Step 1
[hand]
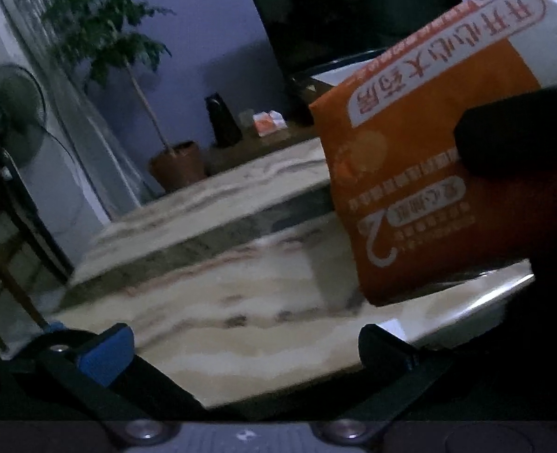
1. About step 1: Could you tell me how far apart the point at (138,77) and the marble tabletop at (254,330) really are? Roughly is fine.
Close to 157 centimetres.
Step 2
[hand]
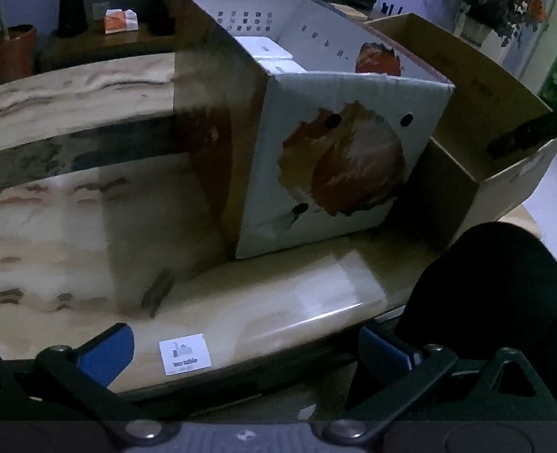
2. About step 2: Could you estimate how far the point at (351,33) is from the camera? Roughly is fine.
I'd estimate 40 centimetres.
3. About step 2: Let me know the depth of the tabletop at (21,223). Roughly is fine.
Approximately 34 centimetres.
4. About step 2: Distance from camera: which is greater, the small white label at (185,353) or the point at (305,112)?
I think the small white label at (185,353).
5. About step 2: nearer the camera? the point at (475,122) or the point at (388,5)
That would be the point at (475,122).
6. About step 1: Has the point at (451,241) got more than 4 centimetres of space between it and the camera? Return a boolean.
True
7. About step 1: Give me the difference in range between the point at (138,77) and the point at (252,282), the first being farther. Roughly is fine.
It's 102 centimetres deeper.
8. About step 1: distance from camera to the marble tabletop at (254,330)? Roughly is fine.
The depth is 43 centimetres.
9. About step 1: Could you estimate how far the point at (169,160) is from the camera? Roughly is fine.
It's roughly 150 centimetres from the lens.
